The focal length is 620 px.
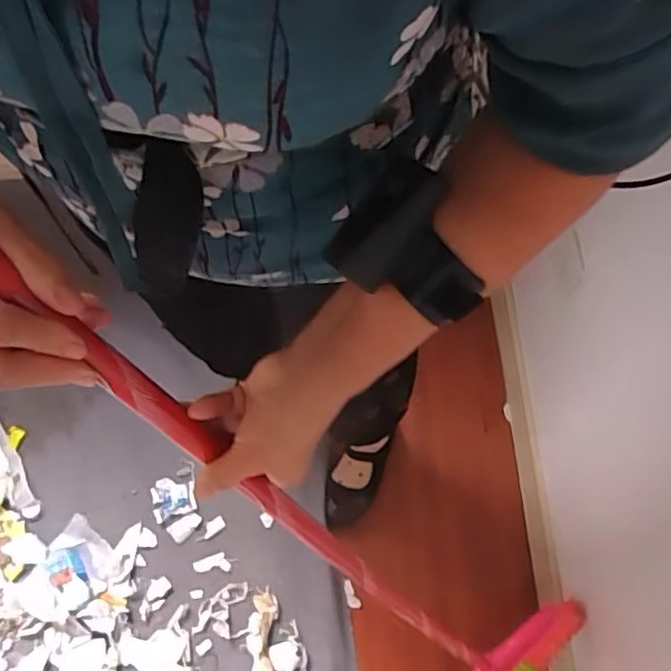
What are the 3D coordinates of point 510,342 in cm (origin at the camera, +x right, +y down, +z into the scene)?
(38.0, 2.3, 135.3)

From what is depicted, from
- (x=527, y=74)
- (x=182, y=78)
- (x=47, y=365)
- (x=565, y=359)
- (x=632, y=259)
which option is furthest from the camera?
(x=565, y=359)

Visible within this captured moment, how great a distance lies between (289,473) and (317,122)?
252 mm

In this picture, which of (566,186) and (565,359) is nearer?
(566,186)

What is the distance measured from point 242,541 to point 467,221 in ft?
3.377

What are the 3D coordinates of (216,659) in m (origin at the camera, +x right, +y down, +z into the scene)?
(-0.228, 0.626, 1.127)

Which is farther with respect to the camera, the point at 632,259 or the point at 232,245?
the point at 632,259

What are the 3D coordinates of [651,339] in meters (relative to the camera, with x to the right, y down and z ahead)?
(0.457, 0.011, 0.908)

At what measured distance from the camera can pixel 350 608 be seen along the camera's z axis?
117.4 cm

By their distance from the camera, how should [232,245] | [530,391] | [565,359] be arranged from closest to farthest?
1. [232,245]
2. [565,359]
3. [530,391]

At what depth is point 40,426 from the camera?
1.290m

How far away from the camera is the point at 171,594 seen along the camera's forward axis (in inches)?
46.17

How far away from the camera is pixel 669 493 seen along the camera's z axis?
0.866m

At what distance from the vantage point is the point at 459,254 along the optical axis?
348mm

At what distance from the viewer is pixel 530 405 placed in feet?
4.151

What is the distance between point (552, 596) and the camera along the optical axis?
1145 millimetres

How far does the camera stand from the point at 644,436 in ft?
3.016

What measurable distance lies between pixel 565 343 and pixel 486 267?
2.830ft

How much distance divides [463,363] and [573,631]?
1.937 feet

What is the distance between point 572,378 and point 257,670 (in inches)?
31.55

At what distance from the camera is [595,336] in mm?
1048

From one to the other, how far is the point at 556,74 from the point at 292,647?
1.132m
